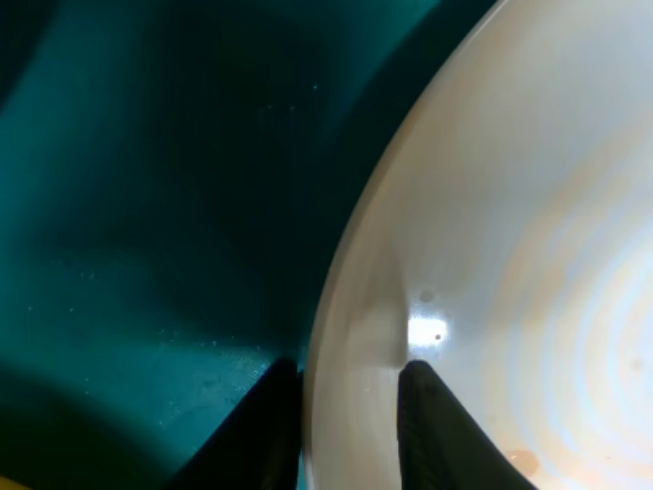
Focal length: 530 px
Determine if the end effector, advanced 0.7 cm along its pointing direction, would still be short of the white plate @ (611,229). Yes
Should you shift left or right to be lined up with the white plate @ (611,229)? To center on the white plate @ (611,229), the arm must translate right.
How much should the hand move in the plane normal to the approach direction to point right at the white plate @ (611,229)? To center the white plate @ (611,229) on the tool axis, the gripper moves 5.0 cm to the right and 2.2 cm up.
